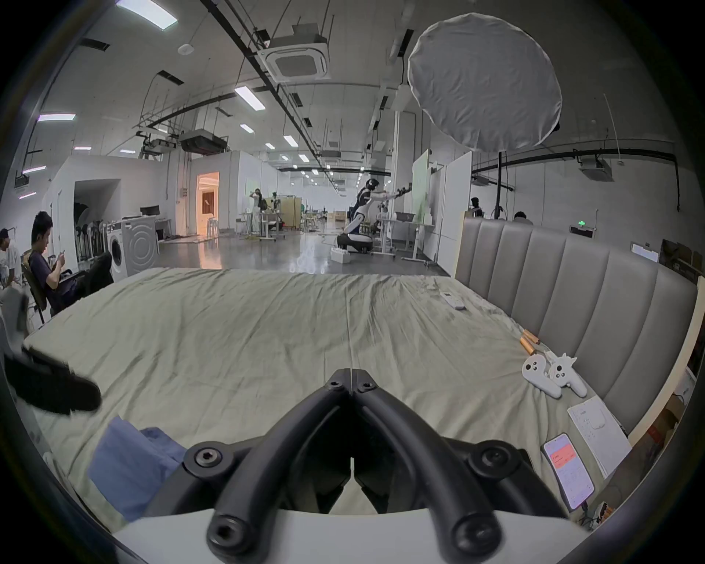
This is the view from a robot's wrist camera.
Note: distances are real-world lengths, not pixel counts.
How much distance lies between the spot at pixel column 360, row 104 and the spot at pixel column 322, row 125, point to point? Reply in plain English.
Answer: They're about 1.79 meters apart.
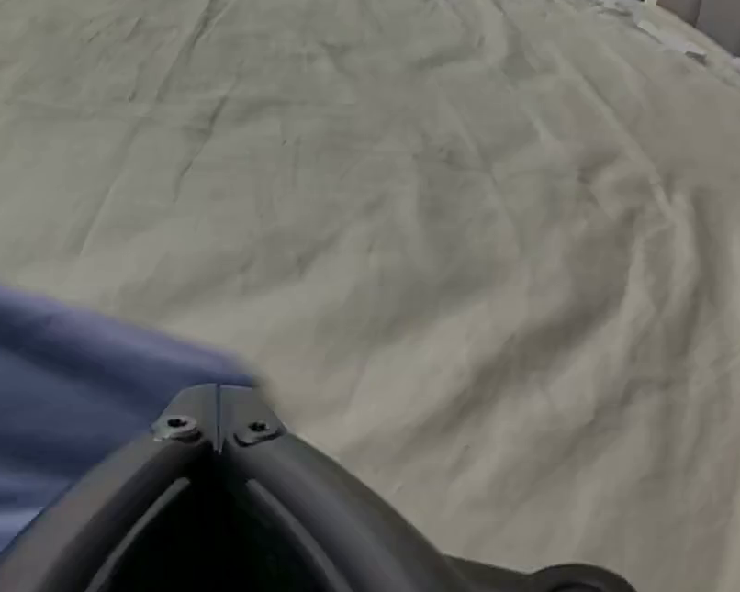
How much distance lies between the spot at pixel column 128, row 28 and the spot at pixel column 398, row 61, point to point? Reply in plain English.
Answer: They're about 0.23 meters apart.
